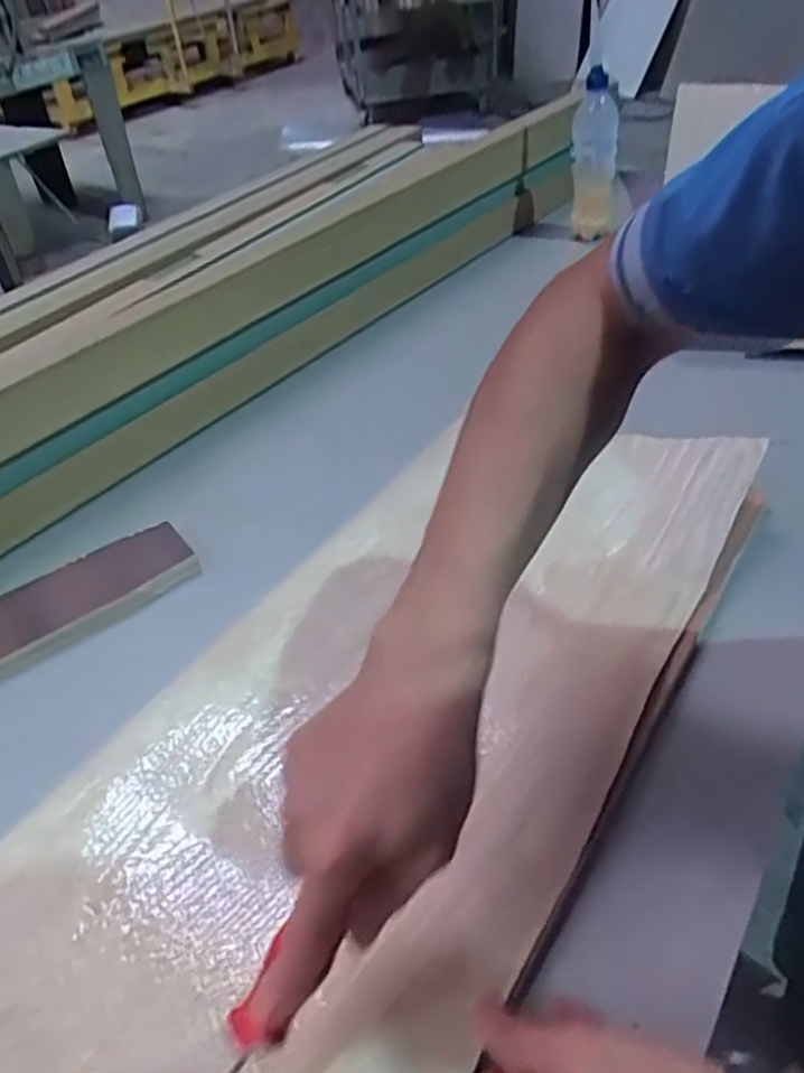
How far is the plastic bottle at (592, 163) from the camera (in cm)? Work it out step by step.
Edge pixels: (594, 65), (593, 239)
Real size: about 26.2 cm
Apparent size = sqrt((594 - 593)^2 + (239 - 65)^2) = 174 px
Focal length: about 780 px
Distance = focal length * real size / apparent size = 780 * 26.2 / 174 = 117.4 cm
